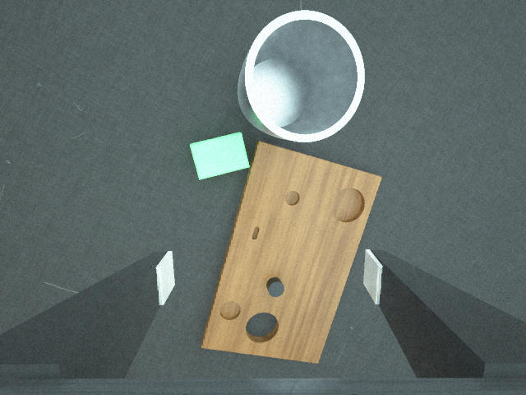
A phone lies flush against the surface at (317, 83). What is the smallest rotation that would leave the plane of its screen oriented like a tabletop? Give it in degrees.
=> ~85 deg
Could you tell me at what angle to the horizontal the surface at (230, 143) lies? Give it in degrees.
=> ~0 deg
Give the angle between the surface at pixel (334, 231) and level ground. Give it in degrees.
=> ~0 deg
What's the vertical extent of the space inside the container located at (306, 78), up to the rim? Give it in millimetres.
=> ~76 millimeters
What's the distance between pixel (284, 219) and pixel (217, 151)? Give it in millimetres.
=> ~78 millimeters
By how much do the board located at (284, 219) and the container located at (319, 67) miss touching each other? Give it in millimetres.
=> ~7 millimeters
